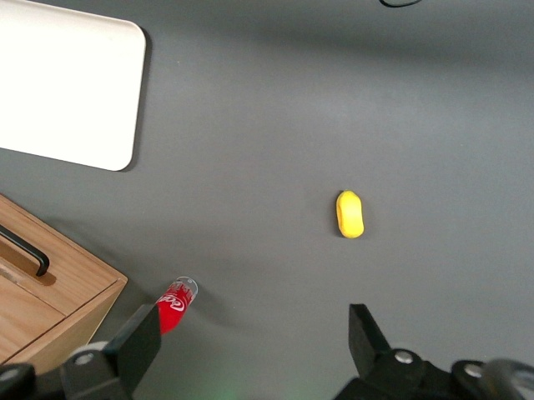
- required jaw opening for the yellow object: 3.9 cm
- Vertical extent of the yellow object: 5.5 cm
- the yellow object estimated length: 8.3 cm
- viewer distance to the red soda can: 54.2 cm
